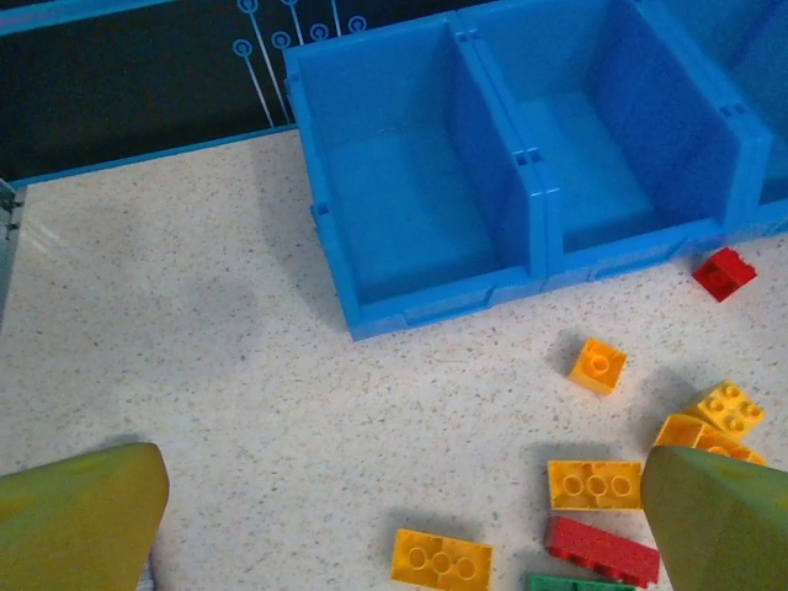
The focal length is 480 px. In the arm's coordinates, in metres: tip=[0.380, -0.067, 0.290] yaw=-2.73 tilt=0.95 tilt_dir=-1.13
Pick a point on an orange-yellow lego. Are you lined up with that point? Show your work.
Orange-yellow lego: at (431, 560)
Spot straight below the gripper: (418, 524)
Offset right in the image: about 0.009 m
Offset up in the image: about -0.022 m
Image right, in the arm's axes = (cos(yaw), sin(yaw)) = (cos(-2.73), sin(-2.73)) = (-0.916, -0.400)
Image up, in the arm's axes = (-sin(yaw), cos(yaw)) = (0.400, -0.916)
Move = offset right * image right + offset up * image up = 0.009 * (-0.916, -0.400) + (-0.022) * (0.400, -0.916) = (-0.017, 0.017) m
Goal = tip + move = (0.380, -0.067) + (-0.017, 0.017) = (0.363, -0.050) m
Length of the move = sqrt((-0.017)^2 + 0.017^2) = 0.024 m
Lined up (within 0.02 m)? 0.024 >= 0.02, so no
